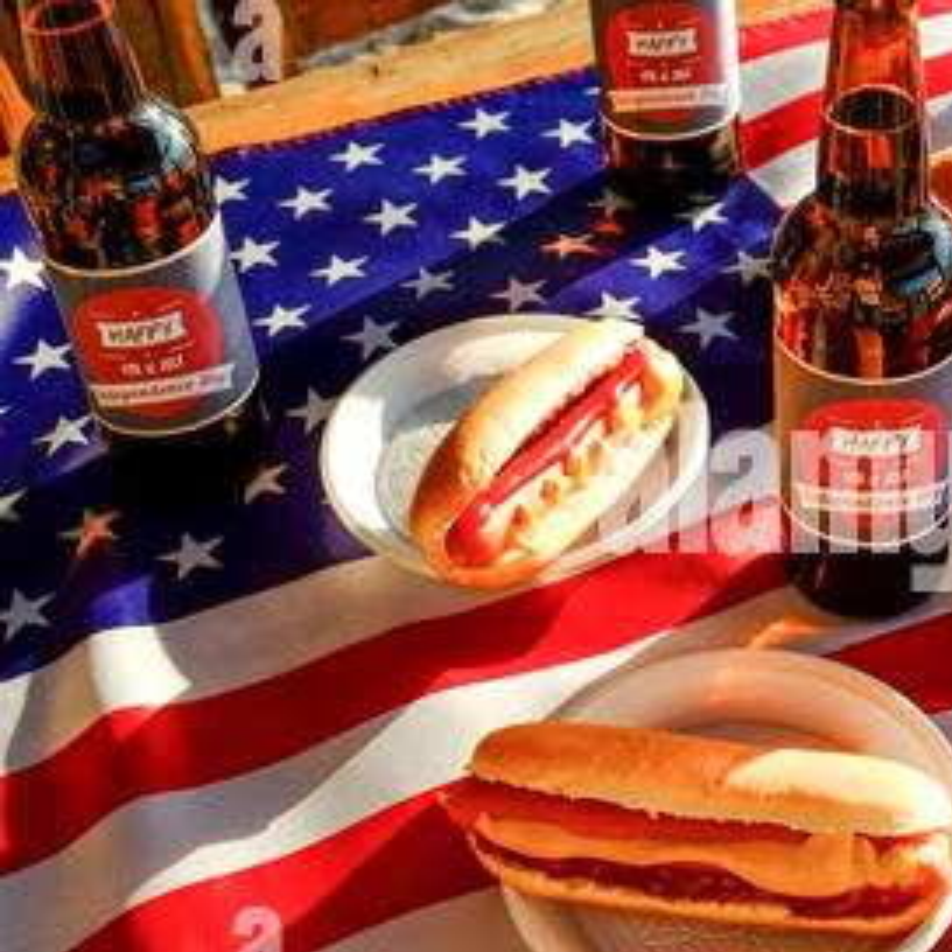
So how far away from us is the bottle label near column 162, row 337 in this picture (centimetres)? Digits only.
93.8
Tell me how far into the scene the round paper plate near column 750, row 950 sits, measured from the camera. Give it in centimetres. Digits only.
83.8
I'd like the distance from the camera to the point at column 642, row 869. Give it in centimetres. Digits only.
83.7
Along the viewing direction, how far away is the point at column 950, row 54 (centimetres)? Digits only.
120.9
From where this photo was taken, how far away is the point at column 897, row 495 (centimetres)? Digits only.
89.7
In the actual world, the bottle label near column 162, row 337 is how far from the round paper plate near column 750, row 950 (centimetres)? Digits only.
28.8
